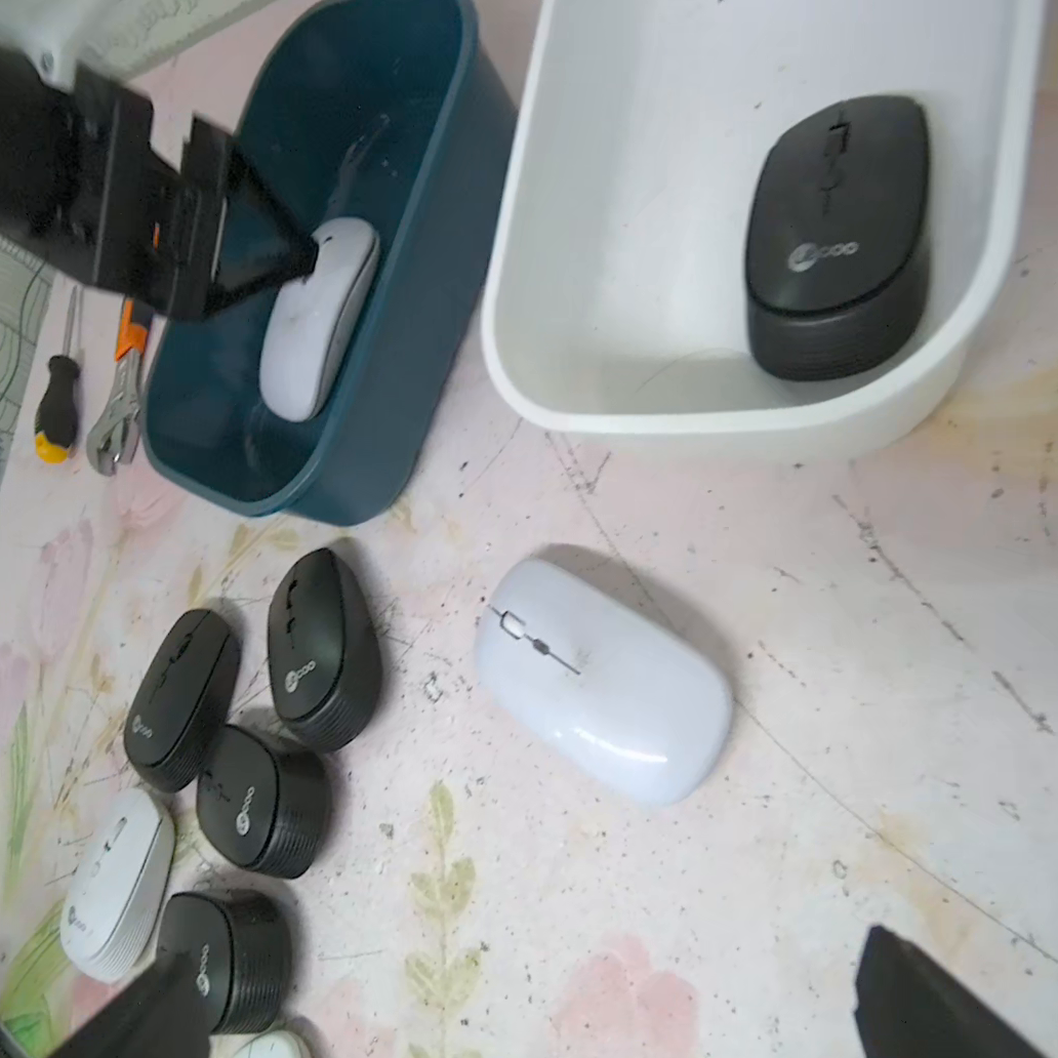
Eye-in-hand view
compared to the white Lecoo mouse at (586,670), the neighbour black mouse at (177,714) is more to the left in this shot.
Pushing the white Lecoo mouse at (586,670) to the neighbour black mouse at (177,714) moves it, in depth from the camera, farther
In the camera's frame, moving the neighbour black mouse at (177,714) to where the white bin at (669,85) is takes 254 millimeters to the right, 271 millimeters up and 72 millimeters back.
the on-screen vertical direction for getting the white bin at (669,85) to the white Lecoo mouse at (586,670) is down
